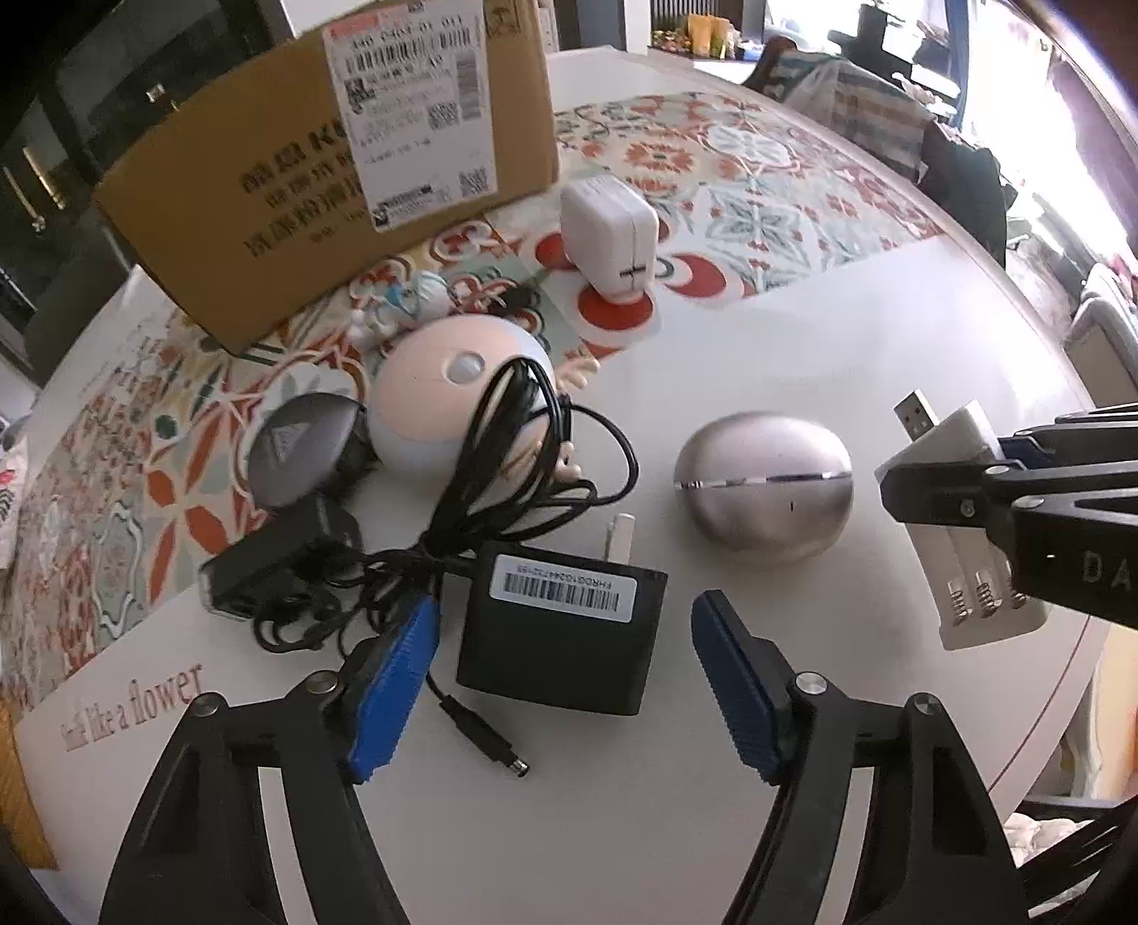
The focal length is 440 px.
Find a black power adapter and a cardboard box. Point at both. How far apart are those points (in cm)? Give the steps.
Black power adapter: at (559, 630), depth ≈ 10.9 cm
Cardboard box: at (239, 201), depth ≈ 13.1 cm
Gap across the image ≈ 23.2 cm
Depth gap = 13.1 - 10.9 = 2.2 cm
Distance = √(gap across the image² + depth gap²) = √(23.2² + 2.2²) = 23.3 cm
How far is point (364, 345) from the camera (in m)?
0.183
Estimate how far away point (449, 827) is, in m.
0.113
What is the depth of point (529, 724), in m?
0.126
